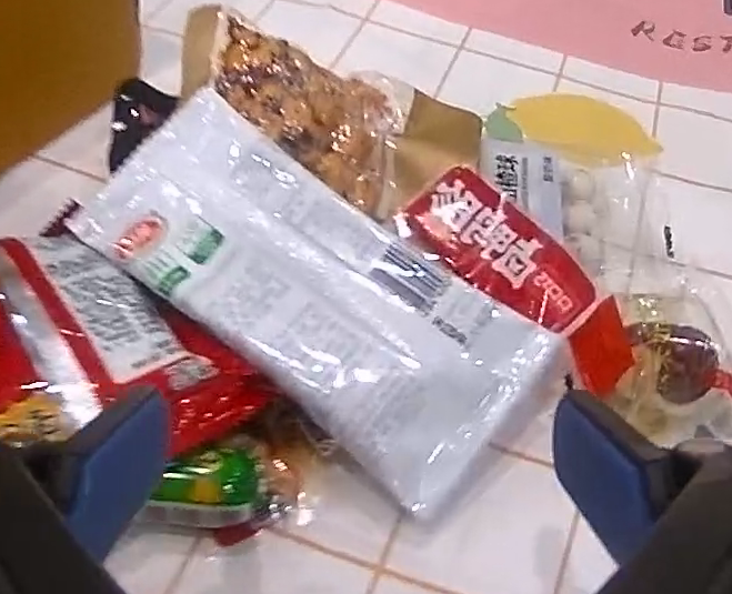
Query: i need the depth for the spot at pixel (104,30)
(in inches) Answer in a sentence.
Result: The depth of the spot at pixel (104,30) is 12.1 in.
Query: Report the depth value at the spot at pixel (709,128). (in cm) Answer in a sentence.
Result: Along the camera's viewing axis, the spot at pixel (709,128) is 33.5 cm out.
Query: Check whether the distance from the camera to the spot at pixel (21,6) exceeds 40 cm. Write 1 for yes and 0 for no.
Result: 0
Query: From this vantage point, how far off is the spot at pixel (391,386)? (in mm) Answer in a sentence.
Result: The depth of the spot at pixel (391,386) is 224 mm.
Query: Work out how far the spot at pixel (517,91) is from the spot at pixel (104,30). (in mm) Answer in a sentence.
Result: A straight line from the spot at pixel (517,91) to the spot at pixel (104,30) would be 173 mm long.
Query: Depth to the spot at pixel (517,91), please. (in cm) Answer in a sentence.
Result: The spot at pixel (517,91) is at a depth of 34.2 cm.
